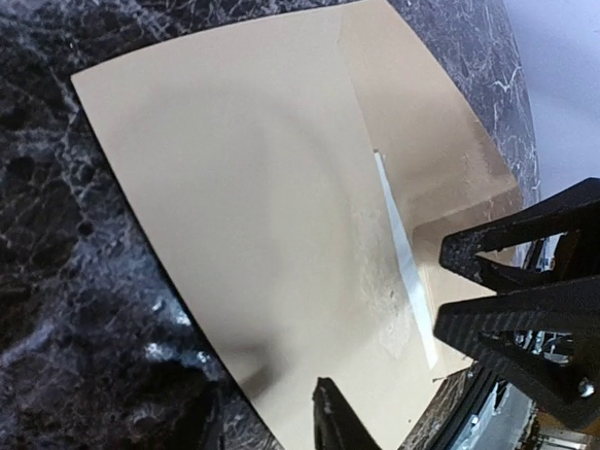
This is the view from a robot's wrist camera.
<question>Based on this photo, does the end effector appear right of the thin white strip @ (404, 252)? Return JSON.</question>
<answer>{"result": false}</answer>
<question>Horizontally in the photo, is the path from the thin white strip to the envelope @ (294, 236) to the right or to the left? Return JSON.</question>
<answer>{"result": "left"}</answer>
